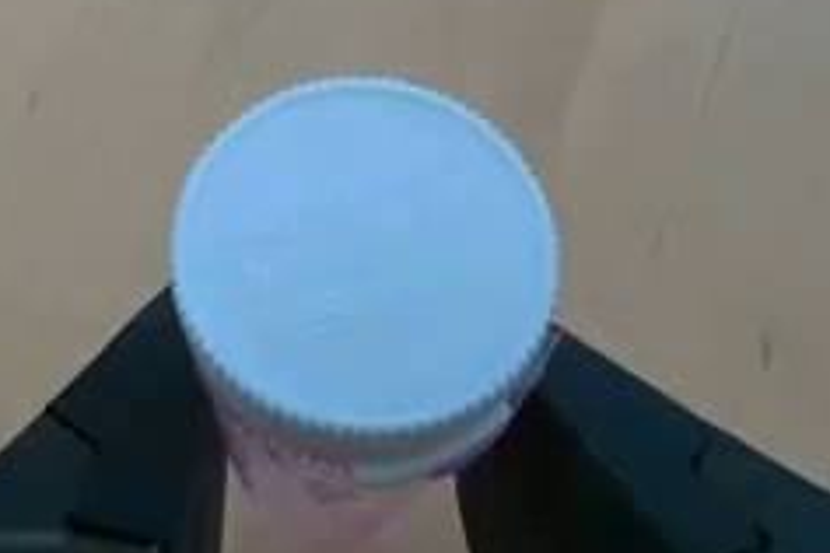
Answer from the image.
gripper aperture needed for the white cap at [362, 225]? around 0.027 meters
